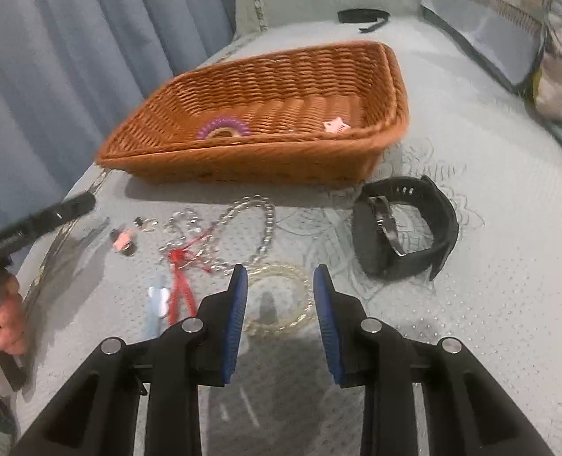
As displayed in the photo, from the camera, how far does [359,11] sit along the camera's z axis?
27.36 inches

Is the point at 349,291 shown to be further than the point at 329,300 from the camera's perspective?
Yes

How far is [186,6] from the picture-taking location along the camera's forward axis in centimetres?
62.7

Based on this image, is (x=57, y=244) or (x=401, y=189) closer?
(x=401, y=189)

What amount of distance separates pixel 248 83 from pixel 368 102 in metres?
0.151

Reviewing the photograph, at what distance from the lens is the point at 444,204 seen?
0.146 meters

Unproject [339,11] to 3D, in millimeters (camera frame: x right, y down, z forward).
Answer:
(207, -748, 710)

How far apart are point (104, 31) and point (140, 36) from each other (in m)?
0.134

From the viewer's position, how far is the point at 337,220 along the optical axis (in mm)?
187

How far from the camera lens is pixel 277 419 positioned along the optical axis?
11.7 cm

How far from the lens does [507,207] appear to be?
156 mm

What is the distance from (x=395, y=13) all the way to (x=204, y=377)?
1.109 meters

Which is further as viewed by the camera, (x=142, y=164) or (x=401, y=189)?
(x=142, y=164)

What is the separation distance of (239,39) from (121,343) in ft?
3.621

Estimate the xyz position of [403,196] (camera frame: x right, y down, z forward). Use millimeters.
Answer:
(85, -21, 175)

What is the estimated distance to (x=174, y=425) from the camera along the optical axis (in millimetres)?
44

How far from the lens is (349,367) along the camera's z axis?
0.225ft

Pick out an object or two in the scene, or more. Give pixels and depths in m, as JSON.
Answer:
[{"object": "wicker basket", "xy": [265, 151], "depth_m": 0.156}]
